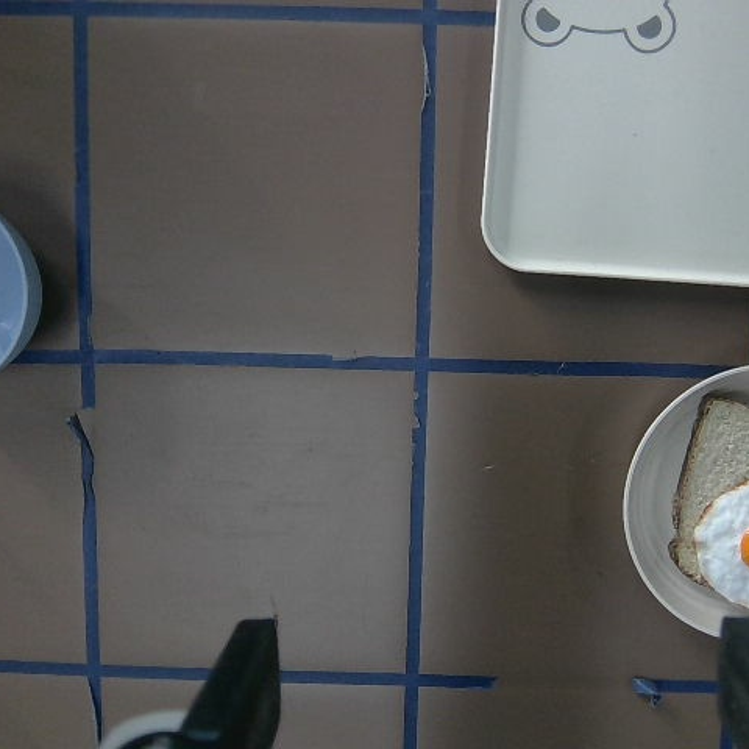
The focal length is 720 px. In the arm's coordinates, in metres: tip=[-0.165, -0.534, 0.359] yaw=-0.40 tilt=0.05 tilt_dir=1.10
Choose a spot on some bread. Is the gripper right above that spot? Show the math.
Bread: at (741, 443)
Going straight down, the gripper lands at: (456, 426)
Error right in the picture ≈ 0.197 m
Error up in the picture ≈ -0.012 m
Picture right, in the arm's axes = (cos(yaw), sin(yaw)) = (cos(-0.40), sin(-0.40)) = (0.921, -0.389)
Picture up, in the arm's axes = (-sin(yaw), cos(yaw)) = (0.389, 0.921)
Move = error right × picture right + error up × picture up = 0.197 × (0.921, -0.389) + (-0.012) × (0.389, 0.921) = (0.177, -0.088) m
New position = tip + move = (-0.165, -0.534) + (0.177, -0.088) = (0.012, -0.622) m
Length of the move = √(0.177² + (-0.088)²) = 0.198 m
Lined up (within 0.02 m)? 0.198 ≥ 0.02, so no
